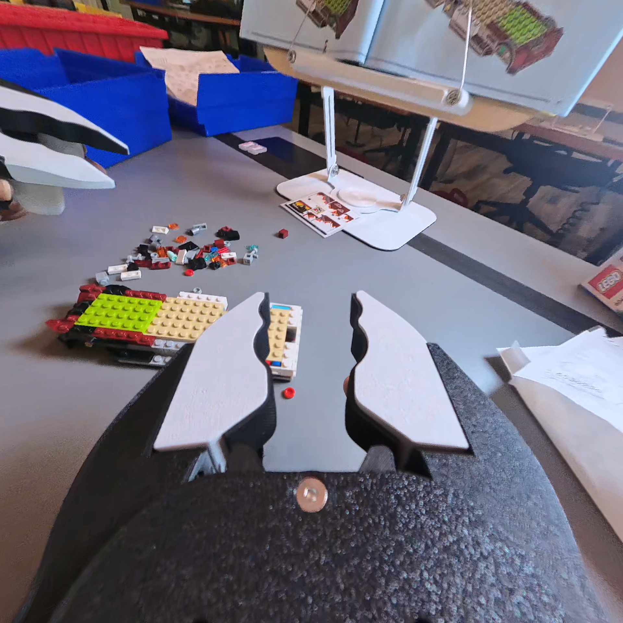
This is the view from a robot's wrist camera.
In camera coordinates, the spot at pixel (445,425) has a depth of 7 centimetres.
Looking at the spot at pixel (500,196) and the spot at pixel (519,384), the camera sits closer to the spot at pixel (519,384).
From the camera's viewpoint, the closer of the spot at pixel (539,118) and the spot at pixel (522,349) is the spot at pixel (522,349).
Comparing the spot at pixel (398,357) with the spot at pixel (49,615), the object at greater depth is the spot at pixel (398,357).
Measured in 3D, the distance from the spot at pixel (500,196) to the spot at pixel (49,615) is 331 centimetres.
